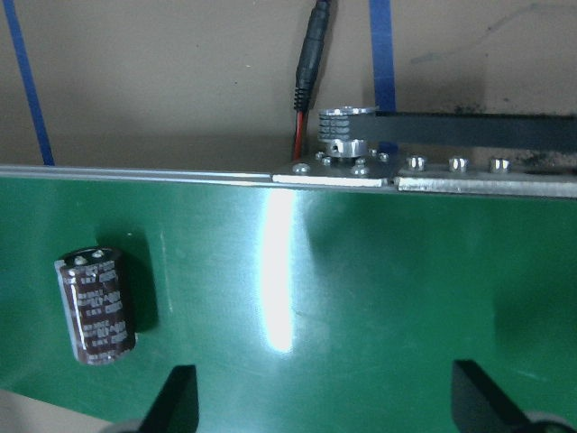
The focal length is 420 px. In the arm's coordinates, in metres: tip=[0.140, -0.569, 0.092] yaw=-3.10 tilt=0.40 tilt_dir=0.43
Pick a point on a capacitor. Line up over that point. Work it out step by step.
Capacitor: at (95, 292)
Where the gripper would land: (337, 341)
Offset right in the image ≈ -0.112 m
Offset up in the image ≈ 0.015 m
Image right, in the arm's axes = (cos(yaw), sin(yaw)) = (cos(-3.10), sin(-3.10)) = (-0.999, -0.042)
Image up, in the arm's axes = (-sin(yaw), cos(yaw)) = (0.042, -0.999)
Move = offset right × image right + offset up × image up = -0.112 × (-0.999, -0.042) + 0.015 × (0.042, -0.999) = (0.113, -0.010) m
Target = tip + move = (0.140, -0.569) + (0.113, -0.010) = (0.253, -0.579) m
Length of the move = √(0.113² + (-0.010)²) = 0.113 m
Already lined up (within 0.02 m)? 0.113 ≥ 0.02, so no
